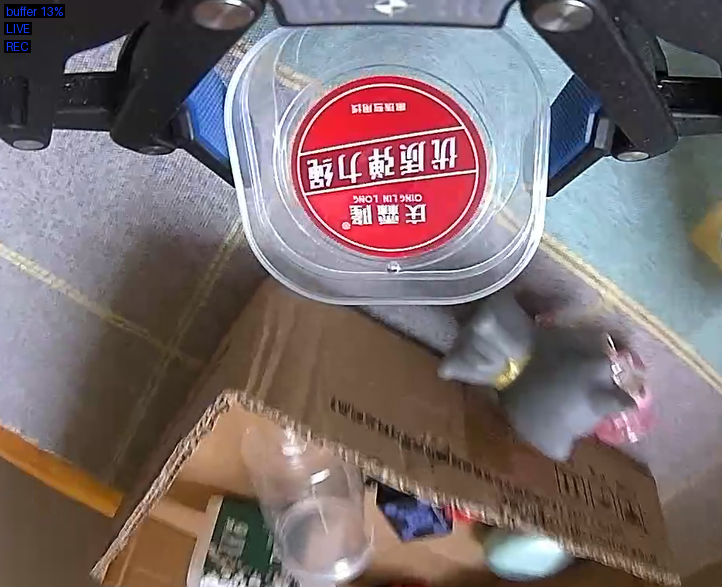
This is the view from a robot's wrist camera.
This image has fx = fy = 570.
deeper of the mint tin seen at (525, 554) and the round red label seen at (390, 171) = The mint tin
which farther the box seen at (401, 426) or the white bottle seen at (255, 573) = The white bottle
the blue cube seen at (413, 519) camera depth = 271 mm
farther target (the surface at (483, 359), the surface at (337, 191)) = The surface at (483, 359)
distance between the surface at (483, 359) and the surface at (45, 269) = 218 mm
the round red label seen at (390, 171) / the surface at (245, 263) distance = 146 mm
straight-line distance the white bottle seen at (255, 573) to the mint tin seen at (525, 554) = 152 mm
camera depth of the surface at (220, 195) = 231 mm
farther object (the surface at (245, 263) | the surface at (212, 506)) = The surface at (212, 506)
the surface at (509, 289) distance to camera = 241 mm
